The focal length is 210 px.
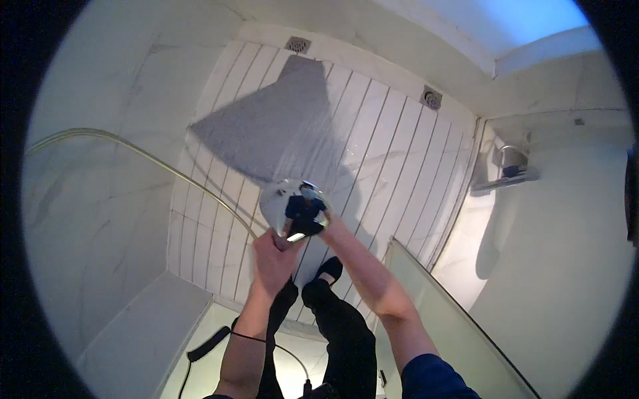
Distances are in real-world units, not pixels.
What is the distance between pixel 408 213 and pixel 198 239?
0.940 m

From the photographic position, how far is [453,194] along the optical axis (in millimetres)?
824

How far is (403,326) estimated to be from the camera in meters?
0.252

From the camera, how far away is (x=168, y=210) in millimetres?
726

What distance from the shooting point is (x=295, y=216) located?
0.312 meters

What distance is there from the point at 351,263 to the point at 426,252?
68.2 cm

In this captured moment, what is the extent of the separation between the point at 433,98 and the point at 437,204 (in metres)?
0.486

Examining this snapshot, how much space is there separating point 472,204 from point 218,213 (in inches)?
45.59

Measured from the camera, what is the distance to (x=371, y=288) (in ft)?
1.008

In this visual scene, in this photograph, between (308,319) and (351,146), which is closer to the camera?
(351,146)

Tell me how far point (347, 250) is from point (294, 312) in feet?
2.446

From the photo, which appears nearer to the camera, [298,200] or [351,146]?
[298,200]

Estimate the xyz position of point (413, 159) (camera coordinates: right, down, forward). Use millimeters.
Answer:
(333, -149, 775)

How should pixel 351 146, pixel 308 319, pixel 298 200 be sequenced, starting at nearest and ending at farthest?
pixel 298 200 < pixel 351 146 < pixel 308 319

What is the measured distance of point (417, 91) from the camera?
747 millimetres

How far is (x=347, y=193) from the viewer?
2.549ft

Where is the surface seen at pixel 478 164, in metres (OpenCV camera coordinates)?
(0.709, -0.153, 0.786)

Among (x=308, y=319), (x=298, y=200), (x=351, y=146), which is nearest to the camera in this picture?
(x=298, y=200)

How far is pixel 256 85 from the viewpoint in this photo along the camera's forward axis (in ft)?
2.227

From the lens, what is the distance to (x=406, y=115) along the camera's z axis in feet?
2.480

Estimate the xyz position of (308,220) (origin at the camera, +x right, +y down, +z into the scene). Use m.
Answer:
(-0.034, 0.035, 0.307)

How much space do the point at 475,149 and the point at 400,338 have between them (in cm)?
91.3
